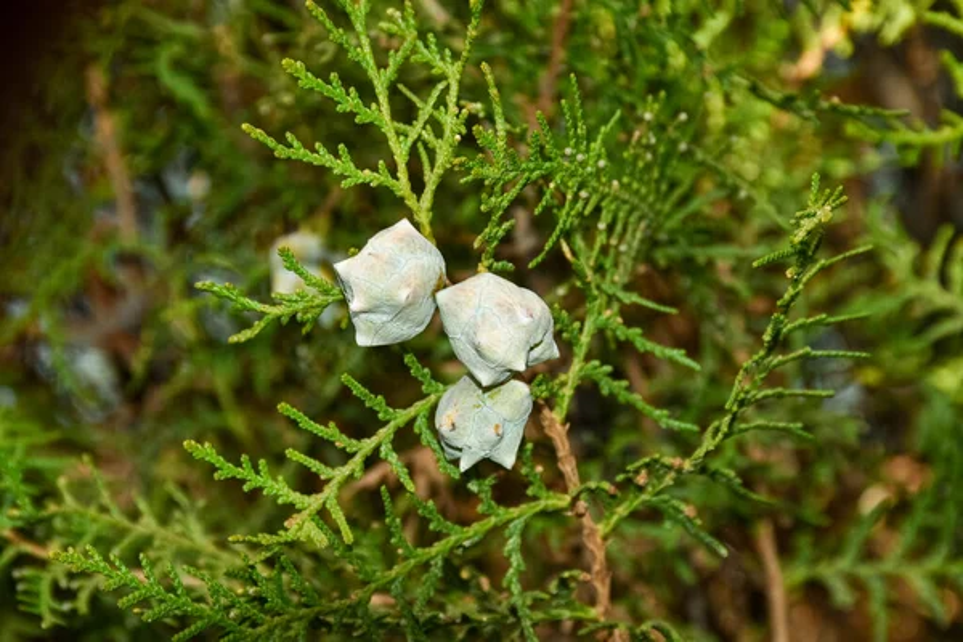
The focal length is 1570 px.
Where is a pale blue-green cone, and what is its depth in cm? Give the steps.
Position in the image: (392, 284)
Opposite edges: (369, 344), (413, 227)
Size in pixels = √((413 − 369)² + (344 − 227)²) = 125 px
Actual size ≈ 1.6 cm
Depth = focal length × actual size ÷ size in pixels = 1570 × 1.6 ÷ 125 = 20.1 cm
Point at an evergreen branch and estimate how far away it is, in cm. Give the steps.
Position in the image: (756, 361)
Opposite edges: (609, 532), (843, 198)
Size in pixels = √((843 − 609)² + (532 − 198)²) = 408 px
Actual size ≈ 5.7 cm
Depth = focal length × actual size ÷ size in pixels = 1570 × 5.7 ÷ 408 = 21.9 cm
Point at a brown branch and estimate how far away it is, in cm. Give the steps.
Position in the image: (581, 512)
Opposite edges: (546, 406), (607, 617)
Size in pixels = √((607 − 546)² + (617 − 406)²) = 220 px
Actual size ≈ 3.3 cm
Depth = focal length × actual size ÷ size in pixels = 1570 × 3.3 ÷ 220 = 23.6 cm
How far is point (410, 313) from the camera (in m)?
0.21
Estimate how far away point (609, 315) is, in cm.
23.9
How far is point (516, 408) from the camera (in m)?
0.22
